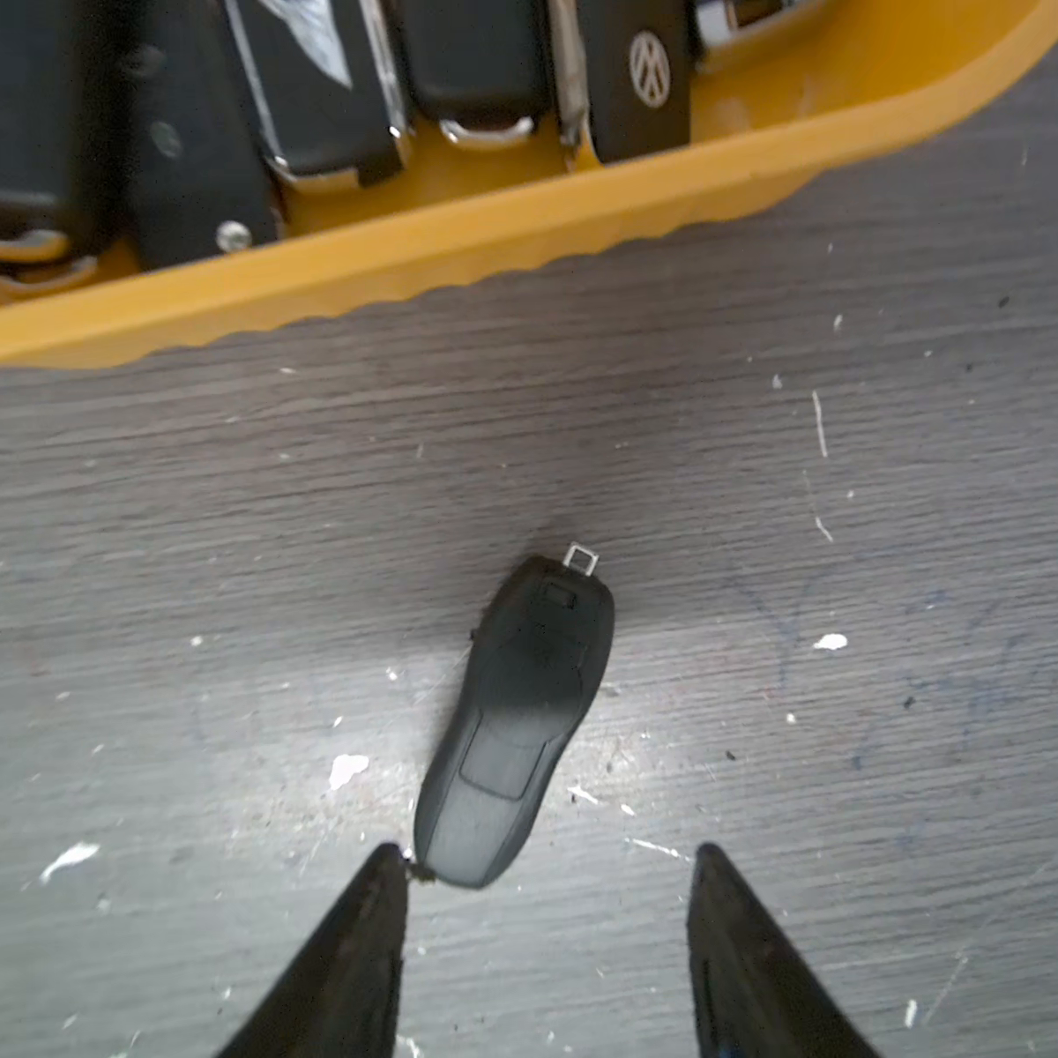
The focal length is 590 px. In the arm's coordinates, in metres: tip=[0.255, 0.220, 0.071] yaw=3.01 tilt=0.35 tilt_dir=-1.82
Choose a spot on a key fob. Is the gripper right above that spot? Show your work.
Key fob: pixel (639, 84)
Where the gripper would land: (561, 744)
Error right in the image ~ 0.015 m
Error up in the image ~ 0.130 m
Image right, in the arm's axes = (cos(yaw), sin(yaw)) = (cos(3.01), sin(3.01)) = (-0.991, 0.131)
Image up, in the arm's axes = (-sin(yaw), cos(yaw)) = (-0.131, -0.991)
Move = error right * image right + error up * image up = 0.015 * (-0.991, 0.131) + 0.130 * (-0.131, -0.991) = (-0.032, -0.127) m
Target = tip + move = (0.255, 0.220) + (-0.032, -0.127) = (0.223, 0.093) m
Length of the move = sqrt((-0.032)**2 + (-0.127)**2) = 0.131 m
Lined up (within 0.02 m)? 0.131 >= 0.02, so no
